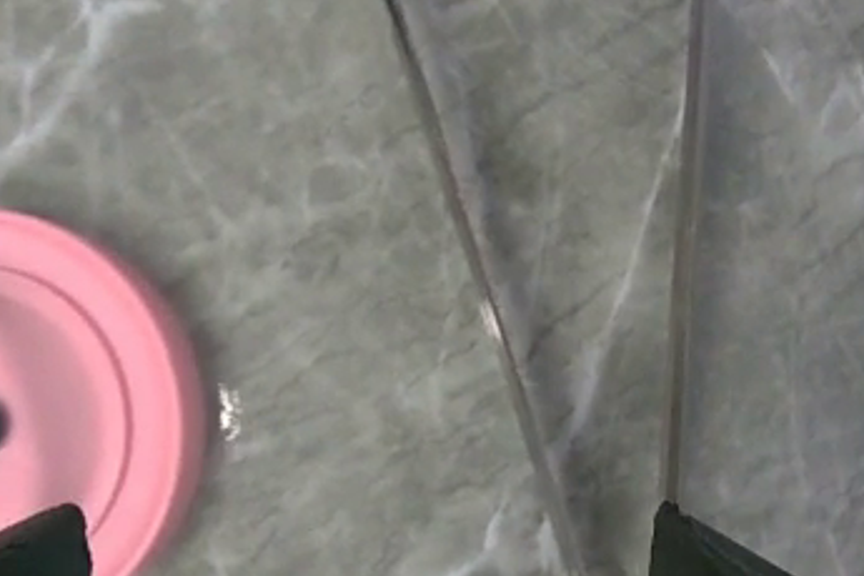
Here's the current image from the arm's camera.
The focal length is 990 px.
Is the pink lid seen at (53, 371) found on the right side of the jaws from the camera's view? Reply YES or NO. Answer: NO.
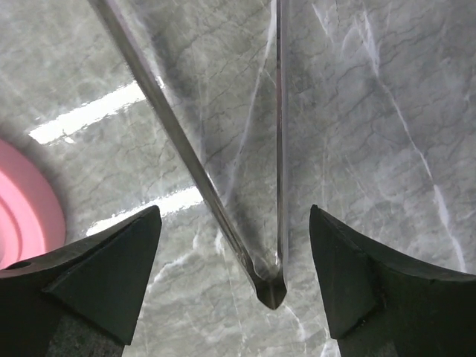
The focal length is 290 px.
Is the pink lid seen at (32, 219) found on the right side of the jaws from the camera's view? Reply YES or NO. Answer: NO.
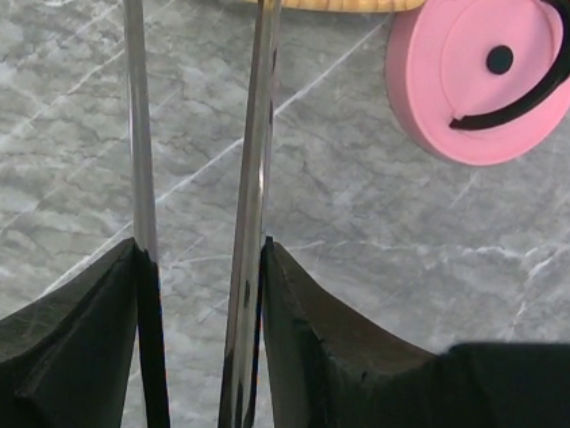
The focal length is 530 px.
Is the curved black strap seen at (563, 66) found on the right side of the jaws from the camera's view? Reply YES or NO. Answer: YES.
